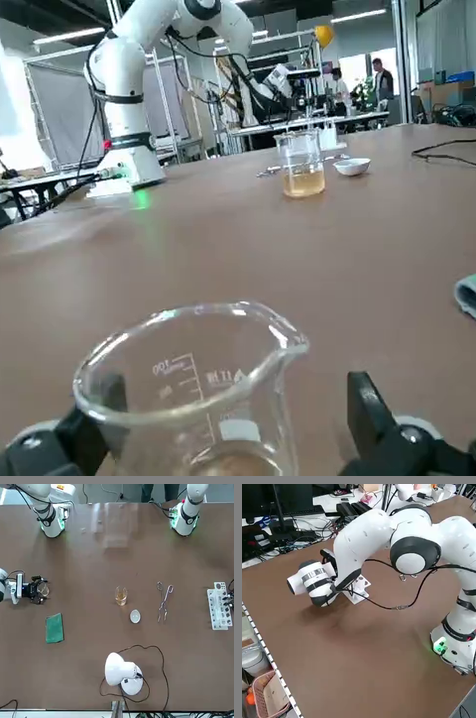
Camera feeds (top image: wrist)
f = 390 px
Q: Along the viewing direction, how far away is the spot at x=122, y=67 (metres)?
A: 1.019 metres
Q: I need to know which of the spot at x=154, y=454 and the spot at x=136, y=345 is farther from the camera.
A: the spot at x=136, y=345
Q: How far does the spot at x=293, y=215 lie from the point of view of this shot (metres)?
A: 0.515 metres
